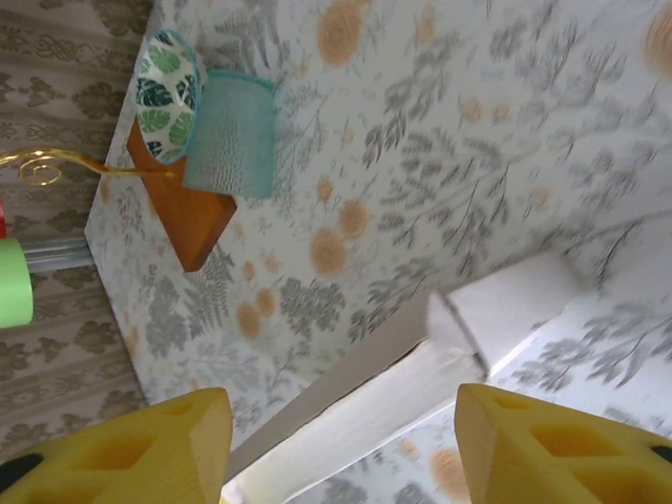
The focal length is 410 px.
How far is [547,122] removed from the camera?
224 millimetres

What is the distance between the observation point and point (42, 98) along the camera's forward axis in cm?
53.8

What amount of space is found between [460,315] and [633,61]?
0.531 feet

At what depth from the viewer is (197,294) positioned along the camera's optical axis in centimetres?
50.9

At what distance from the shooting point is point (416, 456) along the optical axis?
315 millimetres

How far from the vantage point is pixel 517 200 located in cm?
24.0

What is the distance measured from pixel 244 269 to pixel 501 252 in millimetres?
273

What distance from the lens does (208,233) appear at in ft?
1.452

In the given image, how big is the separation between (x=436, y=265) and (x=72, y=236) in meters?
0.783

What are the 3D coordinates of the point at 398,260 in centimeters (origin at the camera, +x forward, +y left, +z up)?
(30.2, -4.4, -0.7)

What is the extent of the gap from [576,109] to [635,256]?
8.2cm

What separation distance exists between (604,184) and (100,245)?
761mm

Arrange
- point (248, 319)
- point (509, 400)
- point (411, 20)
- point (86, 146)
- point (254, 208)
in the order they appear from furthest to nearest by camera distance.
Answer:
point (86, 146)
point (248, 319)
point (254, 208)
point (411, 20)
point (509, 400)

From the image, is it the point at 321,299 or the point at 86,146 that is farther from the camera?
the point at 86,146

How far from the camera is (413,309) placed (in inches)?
5.74

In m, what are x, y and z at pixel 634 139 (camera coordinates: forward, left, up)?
(0.199, -0.145, 0.055)

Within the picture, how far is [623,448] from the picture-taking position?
63 millimetres

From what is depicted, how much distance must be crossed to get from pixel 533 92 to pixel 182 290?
46.2 cm

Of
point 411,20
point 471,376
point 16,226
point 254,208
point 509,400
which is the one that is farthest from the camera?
point 16,226

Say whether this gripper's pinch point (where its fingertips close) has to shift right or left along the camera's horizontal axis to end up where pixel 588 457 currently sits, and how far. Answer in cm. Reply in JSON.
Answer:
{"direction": "right", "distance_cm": 4.0}

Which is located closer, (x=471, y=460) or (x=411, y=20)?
(x=471, y=460)

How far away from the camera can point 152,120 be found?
0.435m

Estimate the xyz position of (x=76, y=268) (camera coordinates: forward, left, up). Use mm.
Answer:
(808, 523, -33)

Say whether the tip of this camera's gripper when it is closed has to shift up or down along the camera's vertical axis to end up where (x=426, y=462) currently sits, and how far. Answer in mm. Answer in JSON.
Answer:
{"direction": "down", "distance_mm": 124}

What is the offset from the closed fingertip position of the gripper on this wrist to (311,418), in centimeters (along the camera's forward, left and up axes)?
(8.6, 1.3, -3.7)

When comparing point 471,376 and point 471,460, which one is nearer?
point 471,460

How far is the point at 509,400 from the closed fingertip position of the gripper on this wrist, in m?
0.035
